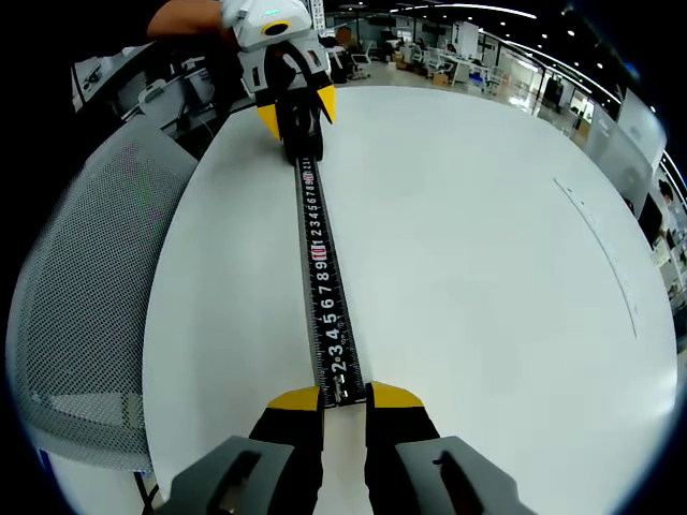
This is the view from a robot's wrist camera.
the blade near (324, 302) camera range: 14.3 cm
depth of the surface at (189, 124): 79.7 cm
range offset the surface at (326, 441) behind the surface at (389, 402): 2.8 cm
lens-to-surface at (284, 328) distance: 14.3 cm
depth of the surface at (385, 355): 13.2 cm
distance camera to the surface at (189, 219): 20.5 cm
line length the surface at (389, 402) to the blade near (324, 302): 7.9 cm
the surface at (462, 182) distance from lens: 20.5 cm
